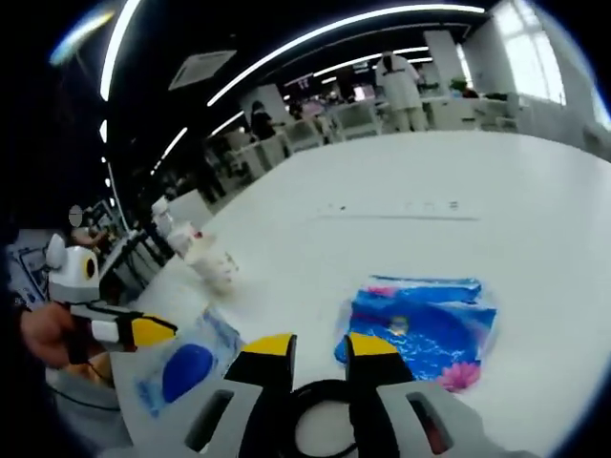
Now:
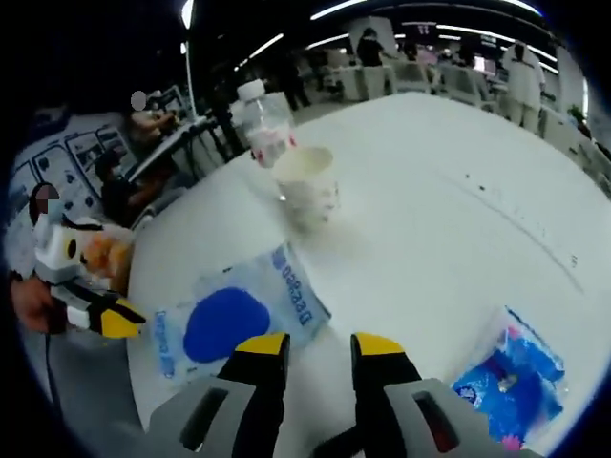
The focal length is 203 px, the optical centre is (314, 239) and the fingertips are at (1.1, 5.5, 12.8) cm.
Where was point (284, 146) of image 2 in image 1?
[190, 241]
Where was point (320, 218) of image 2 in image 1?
[225, 281]
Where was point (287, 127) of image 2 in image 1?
[190, 226]
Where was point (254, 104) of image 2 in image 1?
[165, 216]
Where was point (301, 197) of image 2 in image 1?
[205, 269]
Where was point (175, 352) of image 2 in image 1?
[159, 405]
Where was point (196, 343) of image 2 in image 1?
[170, 390]
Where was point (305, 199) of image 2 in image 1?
[209, 270]
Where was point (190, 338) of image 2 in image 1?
[166, 387]
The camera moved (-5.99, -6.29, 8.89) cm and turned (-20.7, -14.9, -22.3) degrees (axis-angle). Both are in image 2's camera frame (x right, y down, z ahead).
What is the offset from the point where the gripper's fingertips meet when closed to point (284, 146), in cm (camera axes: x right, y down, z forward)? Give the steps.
Same point in image 1: (190, 241)
Lens distortion: too large to triangulate
Depth by eye ≈ 23.1 cm
Right of the camera ≈ -3.8 cm
Down from the camera ≈ -11.5 cm
Offset = (right, down, depth) − fingertips = (-3.8, -11.5, 23.1) − (1.1, 5.5, 12.8) = (-4.9, -17.0, 10.3) cm
Would closing now pinch that exact spot? no
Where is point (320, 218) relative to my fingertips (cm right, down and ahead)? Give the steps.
Same point in image 1: (225, 281)
Lens distortion: small
Corrected for the turn = (225, 281) rotated by (20.7, 14.9, 22.3) degrees = (286, 183)
Disparity in y = 183 − 218 = -35 px
Pixels from centre = 183 − 239 = -56 px
Depth = (focal length × move down − pixels from centre × move ahead) ÷ disparity = (203 × (-6.29) − (-56) × 8.89) ÷ (-35) = (-1276.87 − (-497.84)) ÷ (-35) = -779.03 ÷ (-35) = 22.3 cm
Right of the camera = (x − centre x) × depth ÷ focal length = (320 − 314) × 22.3 ÷ 203 = 0.7 cm
Down from the camera = (y − centre y) × depth ÷ focal length = (218 − 239) × 22.3 ÷ 203 = -2.3 cm
Offset = (right, down, depth) − fingertips = (0.7, -2.3, 22.3) − (1.1, 5.5, 12.8) = (-0.4, -7.8, 9.5) cm
Would closing now pinch that exact spot? no
